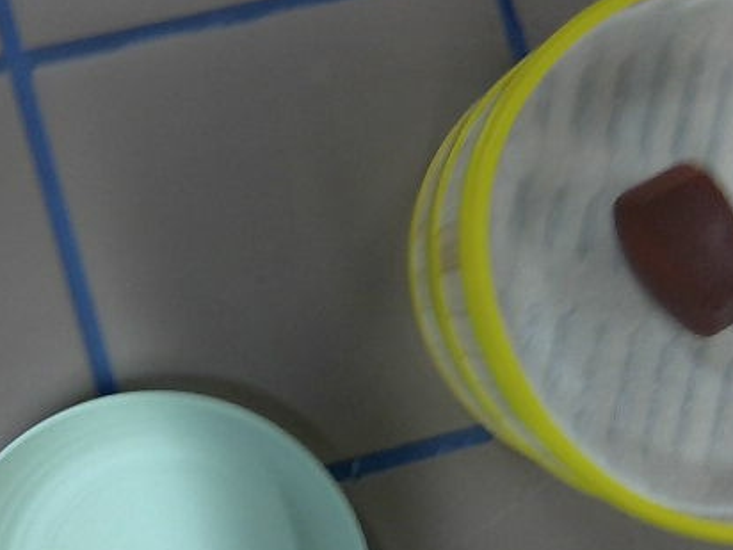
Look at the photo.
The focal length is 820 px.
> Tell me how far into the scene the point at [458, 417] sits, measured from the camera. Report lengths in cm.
About 43.9 cm
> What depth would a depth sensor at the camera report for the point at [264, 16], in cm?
About 42.3 cm
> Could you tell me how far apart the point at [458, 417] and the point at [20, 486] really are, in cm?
About 22.6 cm
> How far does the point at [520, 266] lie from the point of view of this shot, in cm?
About 37.7 cm
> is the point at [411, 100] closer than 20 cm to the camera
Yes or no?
No
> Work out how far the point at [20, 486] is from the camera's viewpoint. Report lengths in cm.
About 39.8 cm
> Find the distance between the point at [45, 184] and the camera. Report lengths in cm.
About 41.3 cm
